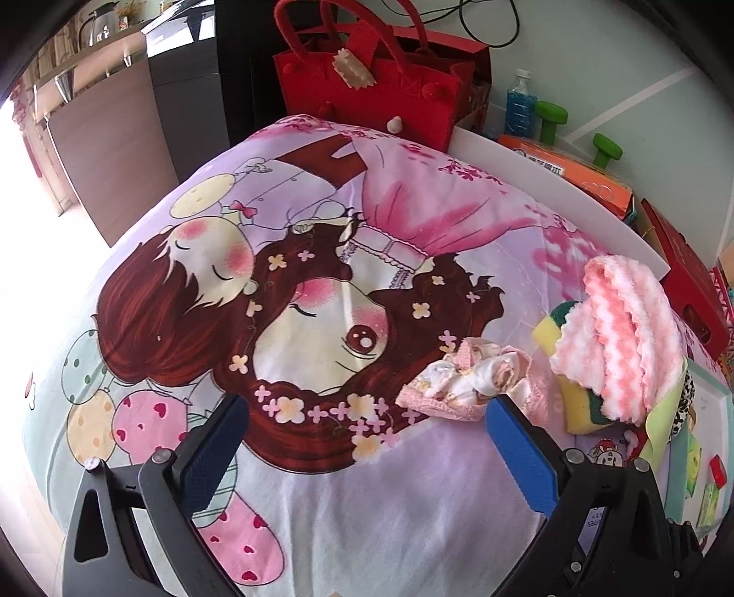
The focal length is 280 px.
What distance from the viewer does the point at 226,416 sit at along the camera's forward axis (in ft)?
0.28

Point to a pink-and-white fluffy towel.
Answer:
[619,331]

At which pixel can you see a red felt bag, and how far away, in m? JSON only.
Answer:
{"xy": [367, 78], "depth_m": 0.277}

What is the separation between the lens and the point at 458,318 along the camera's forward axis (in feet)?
0.61

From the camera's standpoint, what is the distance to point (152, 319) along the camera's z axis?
154 millimetres

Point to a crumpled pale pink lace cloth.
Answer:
[472, 384]

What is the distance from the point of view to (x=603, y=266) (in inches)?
5.40

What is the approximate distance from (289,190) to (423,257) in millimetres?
129

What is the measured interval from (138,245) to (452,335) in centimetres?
26.4

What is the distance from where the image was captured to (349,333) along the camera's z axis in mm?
172

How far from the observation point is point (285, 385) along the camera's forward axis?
0.15 metres

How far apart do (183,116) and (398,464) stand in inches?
26.67

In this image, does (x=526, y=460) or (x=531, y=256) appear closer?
(x=526, y=460)

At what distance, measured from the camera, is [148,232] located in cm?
18.8

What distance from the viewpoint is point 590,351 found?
137 mm

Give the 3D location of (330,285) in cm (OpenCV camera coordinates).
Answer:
(-2.3, -2.1, 18.8)

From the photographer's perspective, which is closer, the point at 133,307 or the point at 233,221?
the point at 133,307

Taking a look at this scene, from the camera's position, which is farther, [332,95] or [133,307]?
[332,95]

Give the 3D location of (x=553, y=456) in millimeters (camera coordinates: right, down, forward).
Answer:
(55, 41, 62)

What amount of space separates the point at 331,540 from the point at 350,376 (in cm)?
9.4
